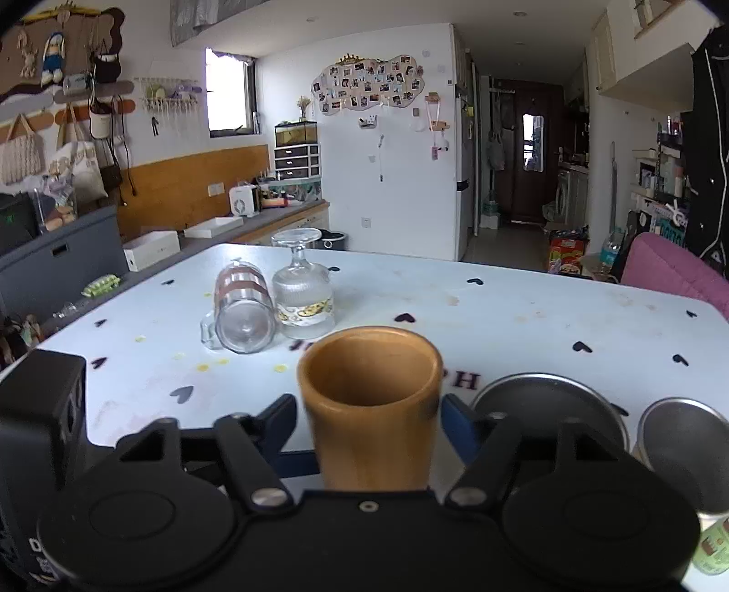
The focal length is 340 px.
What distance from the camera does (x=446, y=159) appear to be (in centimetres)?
220.6

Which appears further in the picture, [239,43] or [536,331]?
[239,43]

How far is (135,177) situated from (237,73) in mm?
1401

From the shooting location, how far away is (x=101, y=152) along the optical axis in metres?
1.287

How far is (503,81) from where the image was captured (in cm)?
320.7

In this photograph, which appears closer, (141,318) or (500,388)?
(500,388)

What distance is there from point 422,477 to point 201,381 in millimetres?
274

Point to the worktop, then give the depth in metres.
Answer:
(524, 314), 0.428 metres

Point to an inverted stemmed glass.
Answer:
(303, 287)

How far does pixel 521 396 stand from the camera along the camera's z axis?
15.9 centimetres

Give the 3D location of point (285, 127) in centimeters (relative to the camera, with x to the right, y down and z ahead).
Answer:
(-69.2, -151.7, 236.9)

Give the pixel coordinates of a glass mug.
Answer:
[244,310]

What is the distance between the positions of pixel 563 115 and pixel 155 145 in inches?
168.56

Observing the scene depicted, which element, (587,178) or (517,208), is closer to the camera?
(587,178)

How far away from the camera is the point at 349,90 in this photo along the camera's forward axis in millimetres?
2190

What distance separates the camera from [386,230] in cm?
263.2

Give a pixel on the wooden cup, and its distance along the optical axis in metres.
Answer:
(372, 410), 0.132 metres

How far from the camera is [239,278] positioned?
1.294 ft

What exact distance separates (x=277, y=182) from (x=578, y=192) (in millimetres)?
2600

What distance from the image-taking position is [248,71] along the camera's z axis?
7.387 feet

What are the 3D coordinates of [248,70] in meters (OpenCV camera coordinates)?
(-1.079, -2.140, 2.240)
